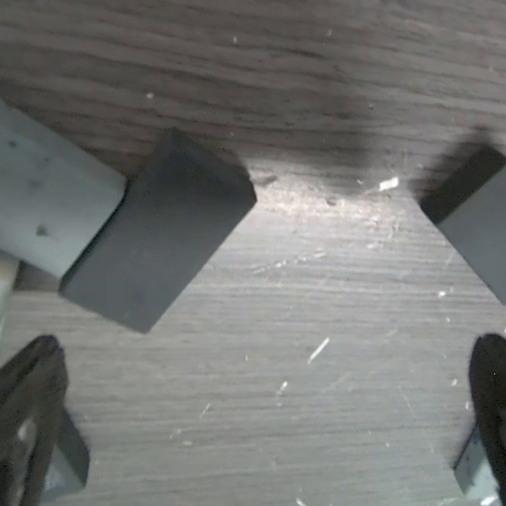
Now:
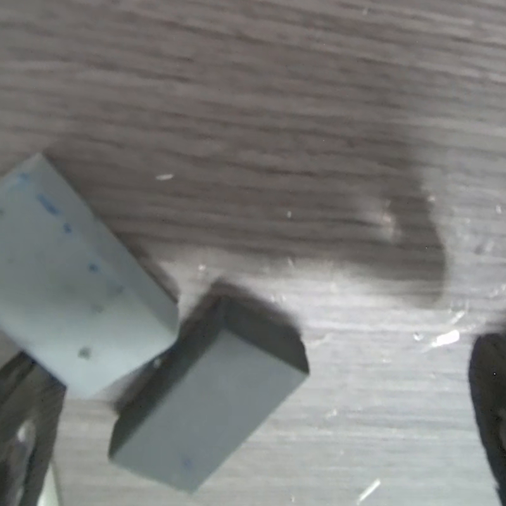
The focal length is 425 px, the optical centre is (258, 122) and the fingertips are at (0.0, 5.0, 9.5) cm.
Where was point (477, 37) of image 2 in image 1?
out of view
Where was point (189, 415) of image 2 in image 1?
[138, 243]
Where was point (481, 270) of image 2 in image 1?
[418, 111]
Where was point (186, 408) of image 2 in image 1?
[135, 235]
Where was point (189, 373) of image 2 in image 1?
[135, 199]
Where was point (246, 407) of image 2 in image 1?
[196, 235]
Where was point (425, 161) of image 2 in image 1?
out of view
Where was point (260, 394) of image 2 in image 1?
[209, 219]
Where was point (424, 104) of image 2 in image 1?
out of view
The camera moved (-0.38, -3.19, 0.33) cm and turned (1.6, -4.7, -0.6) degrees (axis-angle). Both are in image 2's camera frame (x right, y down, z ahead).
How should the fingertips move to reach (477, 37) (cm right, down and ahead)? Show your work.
Same point in image 1: out of view, so can't triangulate
Depth by eye ~ 8.0 cm
Right of the camera = (x - centre x) * depth / focal length = (477 - 258) * 8.0 / 425 = 4.1 cm
Down from the camera = (y - centre y) * depth / focal length = (37 - 122) * 8.0 / 425 = -1.6 cm
From the fingertips = (right, down, depth) - fingertips = (4.1, -1.6, 8.0) - (0.0, 5.0, 9.5) = (4.1, -6.6, -1.5) cm
Between the fingers? no
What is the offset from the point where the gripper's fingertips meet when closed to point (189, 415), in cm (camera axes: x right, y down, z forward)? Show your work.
Same point in image 1: (138, 243)
Lens distortion: small
With the camera's turn undone = (138, 243) rotated by (-1.6, 4.7, 0.6) degrees = (173, 252)
Shift in y = 252 - 415 = -163 px
Pixels from centre = 252 - 122 = 130 px
Depth = (focal length * move down - pixels from centre * move ahead) / shift = (425 * (-3.19) - 130 * 0.33) / (-163) = (-1355.75 - 42.9) / (-163) = -1398.65 / (-163) = 8.6 cm
Right of the camera ~ -1.4 cm
Down from the camera ~ 5.6 cm
From the fingertips = (right, down, depth) - fingertips = (-1.4, 5.6, 8.6) - (0.0, 5.0, 9.5) = (-1.4, 0.6, -0.9) cm
Between the fingers? yes
